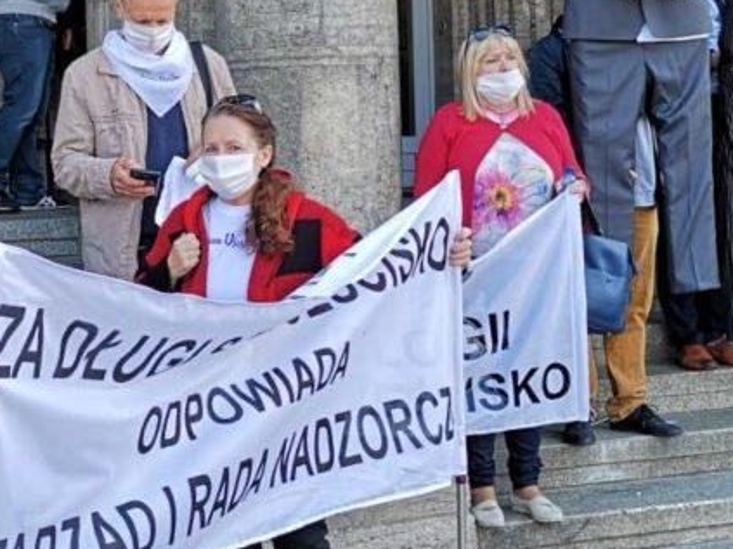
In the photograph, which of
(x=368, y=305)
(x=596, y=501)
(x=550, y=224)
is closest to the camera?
(x=368, y=305)

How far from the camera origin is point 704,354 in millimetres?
7624

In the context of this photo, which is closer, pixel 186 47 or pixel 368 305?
pixel 368 305

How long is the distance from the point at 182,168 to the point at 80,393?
127cm

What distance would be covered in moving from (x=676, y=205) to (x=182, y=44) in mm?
2548

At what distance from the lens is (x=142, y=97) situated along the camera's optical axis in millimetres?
5821

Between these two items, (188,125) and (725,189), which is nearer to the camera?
(188,125)

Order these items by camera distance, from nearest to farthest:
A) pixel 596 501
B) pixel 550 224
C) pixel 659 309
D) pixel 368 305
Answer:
pixel 368 305 < pixel 550 224 < pixel 596 501 < pixel 659 309

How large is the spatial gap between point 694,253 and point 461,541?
323 cm

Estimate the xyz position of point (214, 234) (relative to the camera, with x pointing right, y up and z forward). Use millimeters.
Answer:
(-476, 124, 4748)

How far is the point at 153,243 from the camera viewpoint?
515 cm

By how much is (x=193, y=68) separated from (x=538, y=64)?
6.34 feet

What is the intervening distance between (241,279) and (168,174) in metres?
0.56

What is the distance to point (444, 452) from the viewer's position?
4633mm

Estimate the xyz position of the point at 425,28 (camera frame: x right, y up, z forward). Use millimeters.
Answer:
(450, 1917, 11987)

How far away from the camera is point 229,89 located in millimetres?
5982

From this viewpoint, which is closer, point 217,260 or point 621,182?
point 217,260

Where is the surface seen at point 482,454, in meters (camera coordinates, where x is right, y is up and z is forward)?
(0.46, -0.72, 6.22)

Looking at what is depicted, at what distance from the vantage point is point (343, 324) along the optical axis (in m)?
4.44

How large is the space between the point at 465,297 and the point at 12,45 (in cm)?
373

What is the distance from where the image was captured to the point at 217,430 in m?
4.17

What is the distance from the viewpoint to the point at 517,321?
5.43 metres

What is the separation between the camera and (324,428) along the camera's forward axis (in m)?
4.43
